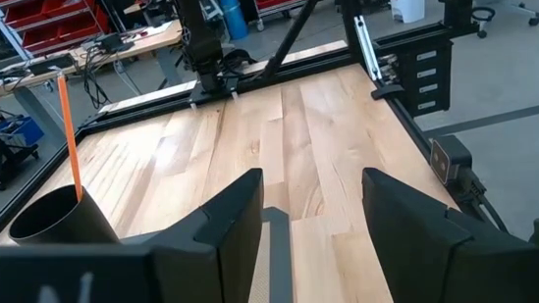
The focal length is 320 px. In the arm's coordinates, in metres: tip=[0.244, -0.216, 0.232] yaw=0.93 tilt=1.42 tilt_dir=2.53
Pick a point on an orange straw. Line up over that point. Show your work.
Orange straw: at (62, 87)
Going straight down, the gripper lands: below the picture
Offset right in the picture ~ -0.232 m
Offset up in the picture ~ 0.200 m
Picture right, in the arm's axes = (cos(yaw), sin(yaw)) = (cos(0.93), sin(0.93)) = (0.598, 0.802)
Picture up, in the arm's axes = (-sin(yaw), cos(yaw)) = (-0.802, 0.598)
Move = offset right * picture right + offset up * picture up = -0.232 * (0.598, 0.802) + 0.200 * (-0.802, 0.598) = (-0.299, -0.066) m
Goal = tip + move = (0.244, -0.216) + (-0.299, -0.066) = (-0.055, -0.282) m
Length of the move = sqrt((-0.299)**2 + (-0.066)**2) = 0.306 m
Lined up before the move (within 0.02 m)? 0.306 >= 0.02, so no
